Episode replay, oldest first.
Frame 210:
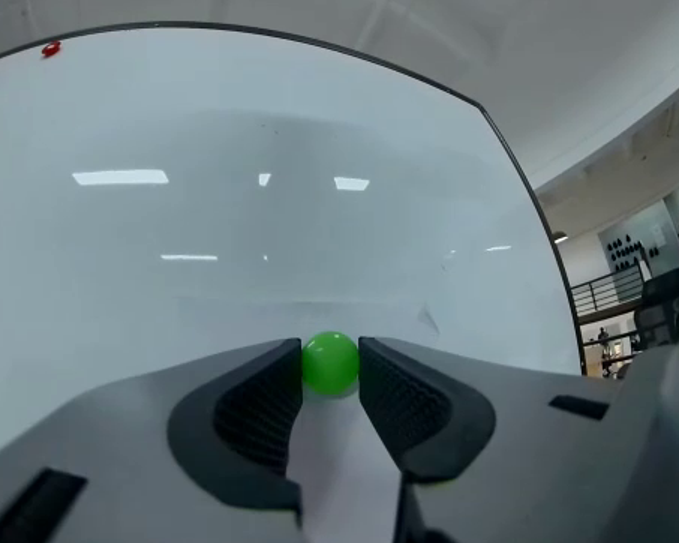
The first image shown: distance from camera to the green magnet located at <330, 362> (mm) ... 114
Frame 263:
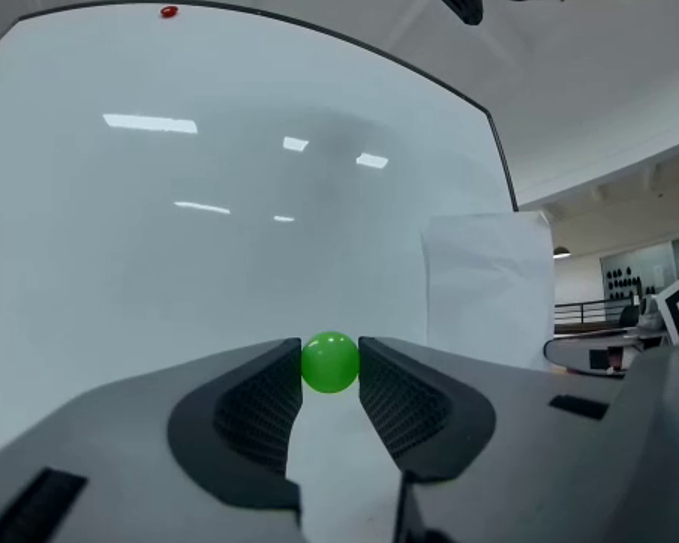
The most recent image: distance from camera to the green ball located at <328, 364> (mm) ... 113
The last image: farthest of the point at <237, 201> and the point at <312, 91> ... point at <312, 91>
